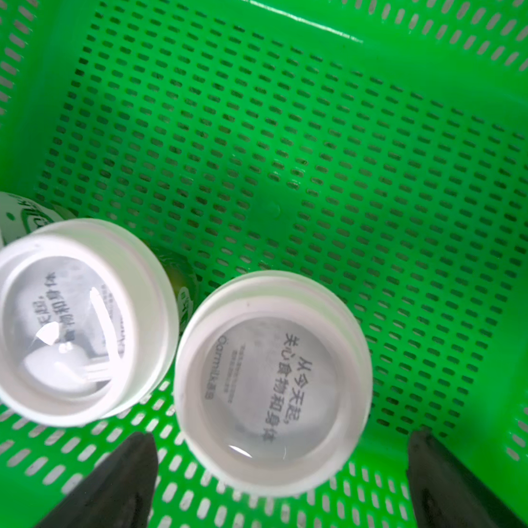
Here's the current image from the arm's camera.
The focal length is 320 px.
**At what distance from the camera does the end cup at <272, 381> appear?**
0.115 m.

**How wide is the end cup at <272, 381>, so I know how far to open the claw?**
It's about 0.065 m across.

